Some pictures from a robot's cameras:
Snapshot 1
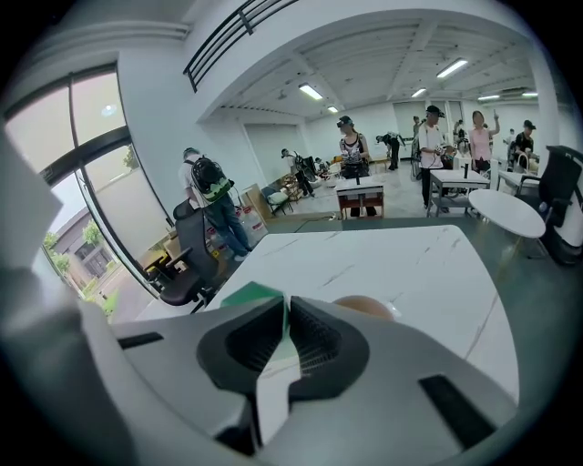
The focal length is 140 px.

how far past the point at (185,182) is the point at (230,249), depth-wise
0.75 meters
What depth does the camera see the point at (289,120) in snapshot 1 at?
4.48 meters
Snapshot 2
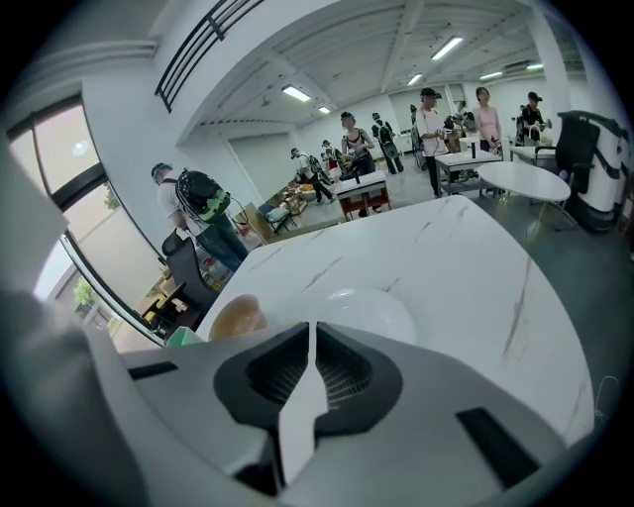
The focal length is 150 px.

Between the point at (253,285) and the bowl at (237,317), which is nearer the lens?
the bowl at (237,317)
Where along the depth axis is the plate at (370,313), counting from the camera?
0.19 meters
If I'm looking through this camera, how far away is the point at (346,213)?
1.91 meters
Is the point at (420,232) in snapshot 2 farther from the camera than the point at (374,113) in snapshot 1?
nope
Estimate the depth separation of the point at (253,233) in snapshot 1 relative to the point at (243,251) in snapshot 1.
0.33 meters
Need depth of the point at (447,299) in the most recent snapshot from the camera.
0.15 meters
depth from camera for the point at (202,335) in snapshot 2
0.30 meters
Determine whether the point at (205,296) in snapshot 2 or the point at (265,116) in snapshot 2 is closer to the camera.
the point at (205,296) in snapshot 2
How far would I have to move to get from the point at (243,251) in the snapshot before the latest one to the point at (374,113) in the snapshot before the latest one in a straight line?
6.22 meters
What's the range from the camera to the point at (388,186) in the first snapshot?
2.99 meters
